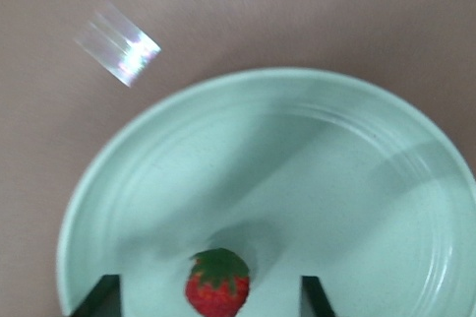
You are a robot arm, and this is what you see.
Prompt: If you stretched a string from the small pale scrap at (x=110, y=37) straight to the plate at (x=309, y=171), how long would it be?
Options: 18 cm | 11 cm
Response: 11 cm

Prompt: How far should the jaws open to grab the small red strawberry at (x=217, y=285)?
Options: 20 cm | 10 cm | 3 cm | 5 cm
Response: 3 cm

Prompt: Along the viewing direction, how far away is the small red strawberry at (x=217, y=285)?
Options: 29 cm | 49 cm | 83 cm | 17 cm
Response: 17 cm

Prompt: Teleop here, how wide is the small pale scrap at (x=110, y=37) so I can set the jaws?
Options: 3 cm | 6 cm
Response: 3 cm

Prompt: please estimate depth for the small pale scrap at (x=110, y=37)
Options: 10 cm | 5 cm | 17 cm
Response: 17 cm

